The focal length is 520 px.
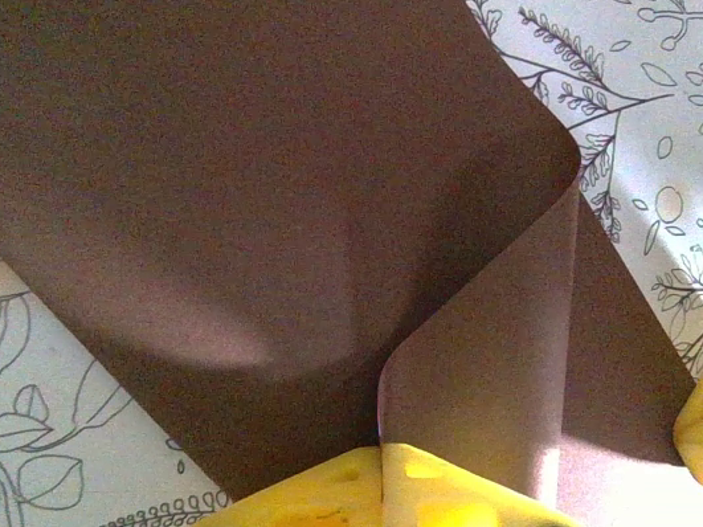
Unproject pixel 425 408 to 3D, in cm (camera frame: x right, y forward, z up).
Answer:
(1.4, 9.7, -2.8)

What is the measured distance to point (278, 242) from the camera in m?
0.09

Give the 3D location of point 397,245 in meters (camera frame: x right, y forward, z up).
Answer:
(0.009, 0.099, 0.003)

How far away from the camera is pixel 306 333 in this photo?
0.305ft

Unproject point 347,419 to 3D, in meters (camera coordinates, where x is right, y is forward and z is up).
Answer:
(-0.001, 0.094, -0.029)

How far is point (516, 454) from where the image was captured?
102mm

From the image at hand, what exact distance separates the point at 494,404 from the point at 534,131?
0.06 metres

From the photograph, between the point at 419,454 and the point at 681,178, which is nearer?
the point at 419,454

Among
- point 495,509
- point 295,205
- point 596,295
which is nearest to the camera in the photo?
point 495,509

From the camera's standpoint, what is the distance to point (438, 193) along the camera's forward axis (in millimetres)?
102

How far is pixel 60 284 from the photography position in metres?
0.08

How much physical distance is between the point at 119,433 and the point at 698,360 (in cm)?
13.1

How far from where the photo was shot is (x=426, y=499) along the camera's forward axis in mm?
70

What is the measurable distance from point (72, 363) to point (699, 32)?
0.16m

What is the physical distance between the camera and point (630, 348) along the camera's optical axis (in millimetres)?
117

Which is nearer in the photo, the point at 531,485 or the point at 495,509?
the point at 495,509

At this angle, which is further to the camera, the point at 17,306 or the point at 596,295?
the point at 596,295

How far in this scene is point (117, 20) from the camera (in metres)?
0.09

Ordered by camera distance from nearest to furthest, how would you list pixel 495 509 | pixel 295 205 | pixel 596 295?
pixel 495 509 < pixel 295 205 < pixel 596 295

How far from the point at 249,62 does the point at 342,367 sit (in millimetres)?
56

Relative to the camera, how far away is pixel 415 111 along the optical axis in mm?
101

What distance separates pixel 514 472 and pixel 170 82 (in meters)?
0.10

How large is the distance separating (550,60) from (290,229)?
6.9 cm
